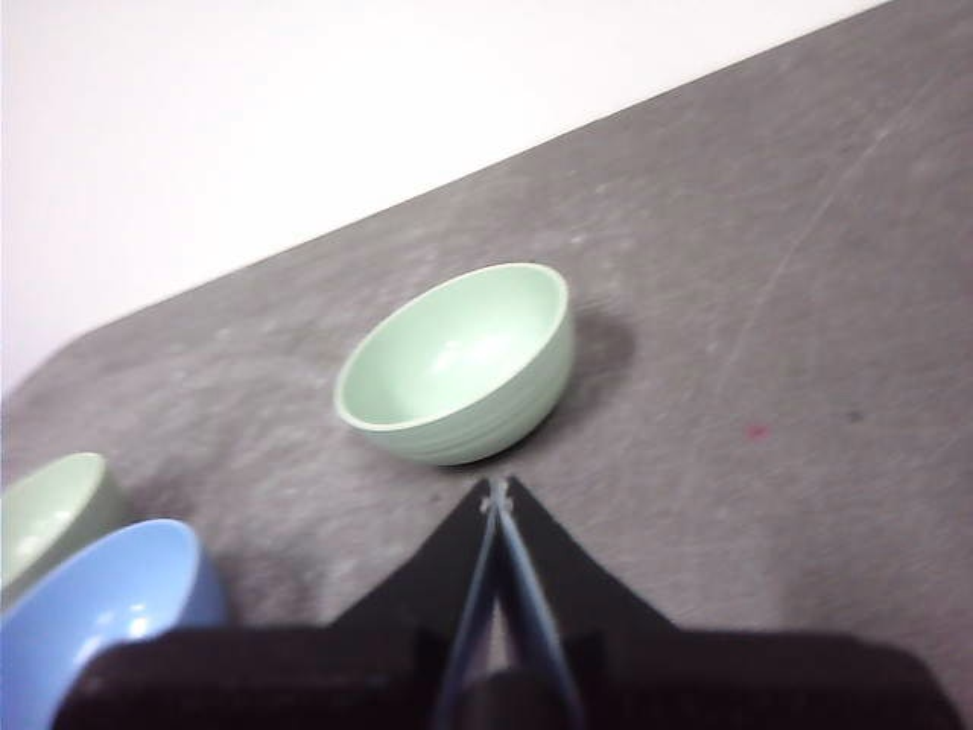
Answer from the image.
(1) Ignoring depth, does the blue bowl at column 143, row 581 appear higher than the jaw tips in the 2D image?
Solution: no
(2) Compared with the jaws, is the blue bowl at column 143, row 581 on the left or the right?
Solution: left
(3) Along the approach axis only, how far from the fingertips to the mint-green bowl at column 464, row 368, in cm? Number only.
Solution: 26.1
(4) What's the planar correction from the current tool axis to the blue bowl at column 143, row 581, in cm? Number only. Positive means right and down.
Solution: (-18.3, 16.2)
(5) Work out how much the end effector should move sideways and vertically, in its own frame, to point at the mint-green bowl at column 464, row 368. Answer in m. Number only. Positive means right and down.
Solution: (-0.019, 0.077)
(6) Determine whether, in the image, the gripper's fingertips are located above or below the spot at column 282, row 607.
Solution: above
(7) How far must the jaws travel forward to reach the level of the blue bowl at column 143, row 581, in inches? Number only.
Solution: 6.9
